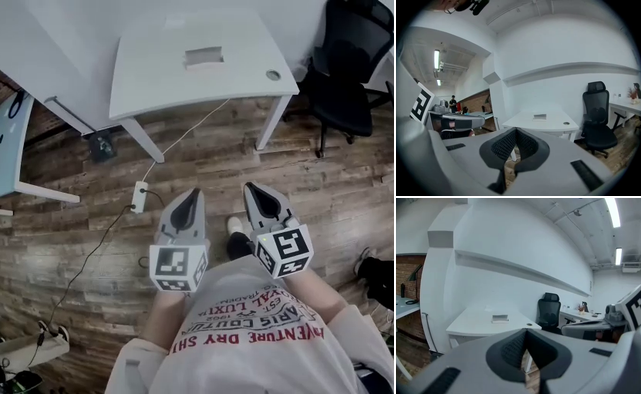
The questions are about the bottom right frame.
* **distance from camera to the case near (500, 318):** 0.70 m.
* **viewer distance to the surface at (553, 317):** 1.25 m.
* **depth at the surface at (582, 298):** 2.40 m.
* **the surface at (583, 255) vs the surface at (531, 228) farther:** The surface at (583, 255).
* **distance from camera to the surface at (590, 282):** 2.60 m.
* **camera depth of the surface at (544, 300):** 1.33 m.
